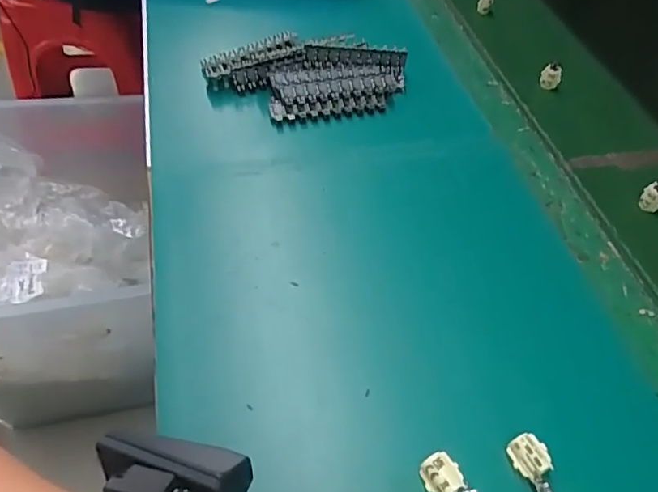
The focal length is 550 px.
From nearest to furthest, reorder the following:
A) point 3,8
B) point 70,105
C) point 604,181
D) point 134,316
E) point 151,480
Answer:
point 151,480 < point 604,181 < point 134,316 < point 70,105 < point 3,8

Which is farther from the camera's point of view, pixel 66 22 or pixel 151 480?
pixel 66 22

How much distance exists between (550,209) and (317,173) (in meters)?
0.195

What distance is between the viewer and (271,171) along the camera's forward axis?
45.9 centimetres

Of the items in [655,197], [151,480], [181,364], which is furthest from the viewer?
[655,197]

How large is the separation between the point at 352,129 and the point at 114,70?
1.199 meters

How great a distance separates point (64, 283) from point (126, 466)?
0.649 metres

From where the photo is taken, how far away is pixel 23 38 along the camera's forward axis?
1259 millimetres

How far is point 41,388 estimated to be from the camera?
0.912 meters

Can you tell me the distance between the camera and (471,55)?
594 millimetres

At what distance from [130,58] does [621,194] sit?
4.036ft

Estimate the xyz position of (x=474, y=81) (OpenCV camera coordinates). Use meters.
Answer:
(0.152, -0.171, 0.563)

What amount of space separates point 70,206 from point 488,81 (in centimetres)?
64.4

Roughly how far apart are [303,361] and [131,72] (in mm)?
1265

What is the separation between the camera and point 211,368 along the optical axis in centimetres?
41.3

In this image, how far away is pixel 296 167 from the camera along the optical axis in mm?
467

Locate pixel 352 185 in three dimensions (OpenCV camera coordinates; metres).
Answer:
(0.019, -0.049, 0.445)

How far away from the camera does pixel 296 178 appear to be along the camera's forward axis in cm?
45.8

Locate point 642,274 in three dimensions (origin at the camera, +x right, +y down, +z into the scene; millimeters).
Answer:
(242, 22, 414)

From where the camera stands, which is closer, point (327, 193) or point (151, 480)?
point (151, 480)

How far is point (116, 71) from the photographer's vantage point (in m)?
1.475

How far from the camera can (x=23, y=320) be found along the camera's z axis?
76.6cm

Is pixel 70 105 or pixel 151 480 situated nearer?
pixel 151 480
